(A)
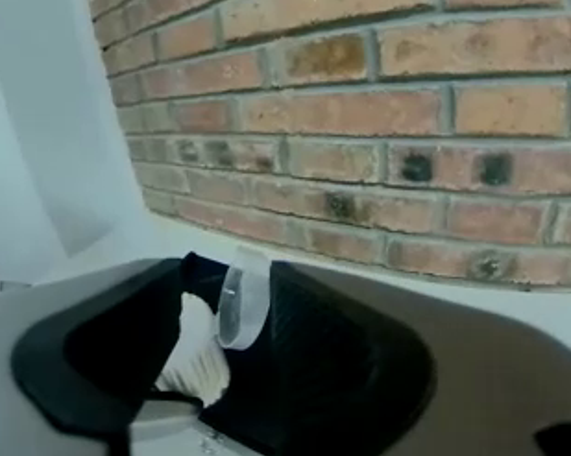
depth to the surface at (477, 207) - 0.280 m.
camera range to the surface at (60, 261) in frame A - 0.438 m.
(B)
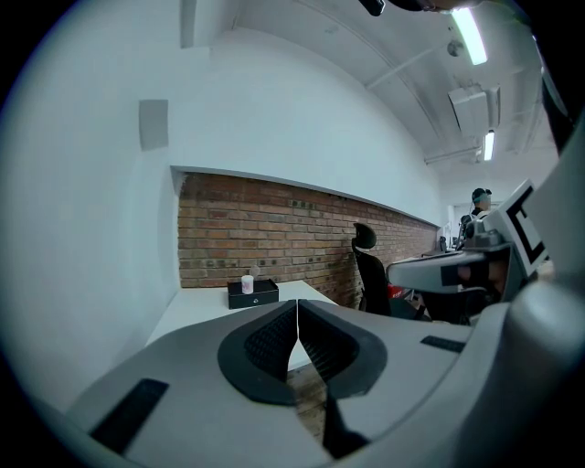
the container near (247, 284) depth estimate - 0.586 m.
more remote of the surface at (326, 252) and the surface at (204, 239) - The surface at (326, 252).
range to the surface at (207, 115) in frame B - 0.536 m.
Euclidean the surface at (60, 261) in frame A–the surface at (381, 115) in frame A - 0.574 m.
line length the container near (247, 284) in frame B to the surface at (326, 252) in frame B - 0.693 m.
